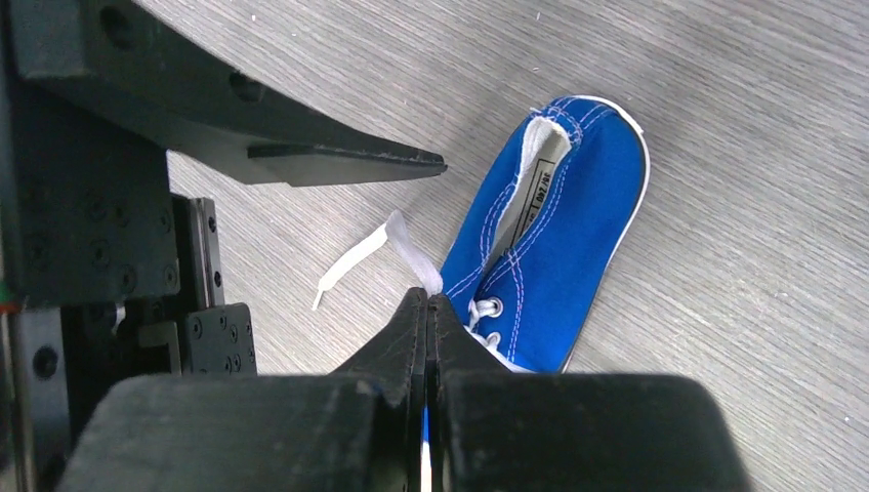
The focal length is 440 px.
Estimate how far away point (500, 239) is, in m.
0.196
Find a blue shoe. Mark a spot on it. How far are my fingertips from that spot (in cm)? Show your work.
Where the fingertips would meet: at (427, 297), depth ≈ 14.9 cm
Blue shoe: at (563, 189), depth ≈ 18.6 cm
Forward = object depth − fingertip depth = 18.6 − 14.9 = 3.7 cm
Right of the fingertips ≈ 5.6 cm
Down from the fingertips ≈ -4.1 cm
Straight-line distance = √(forward² + right² + down²) = √(3.7² + 5.6² + (-4.1)²) = 7.9 cm
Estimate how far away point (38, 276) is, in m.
0.077
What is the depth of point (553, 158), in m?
0.169
